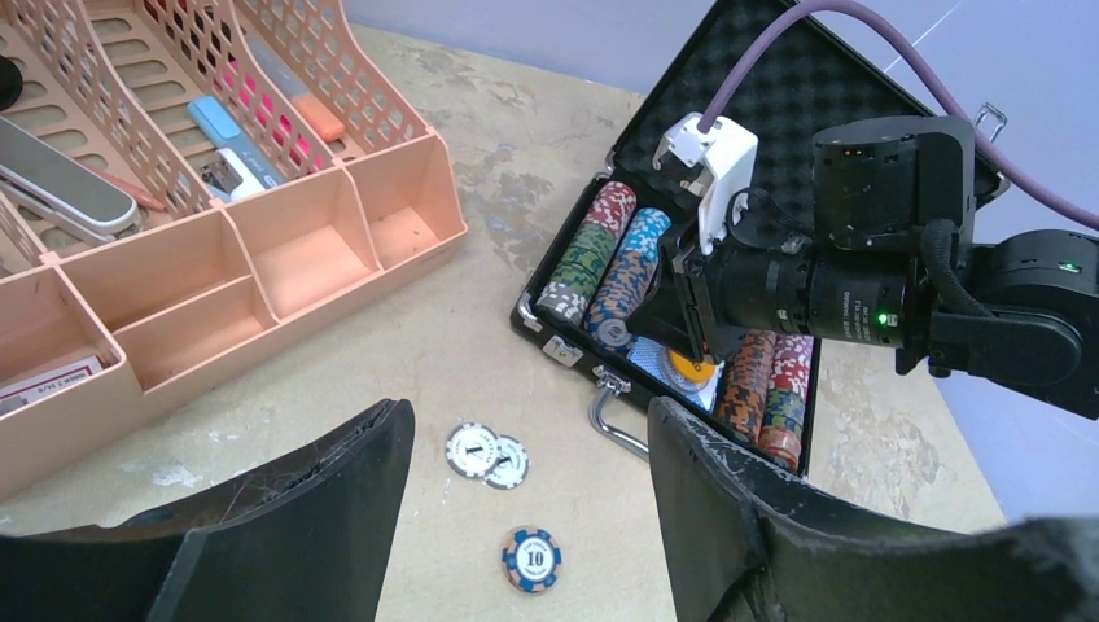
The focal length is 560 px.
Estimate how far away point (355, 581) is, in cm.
10.6
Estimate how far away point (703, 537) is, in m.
0.095
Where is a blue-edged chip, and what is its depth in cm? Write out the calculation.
Position in the image: (532, 551)
Edges: (501, 552), (560, 567)
Apparent span = √((560 − 501)² + (567 − 552)²) = 61 px
Real span ≈ 4.4 cm
Distance = focal length × real span ÷ apparent span = 560 × 4.4 ÷ 61 = 40.4 cm
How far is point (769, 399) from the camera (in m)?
0.511
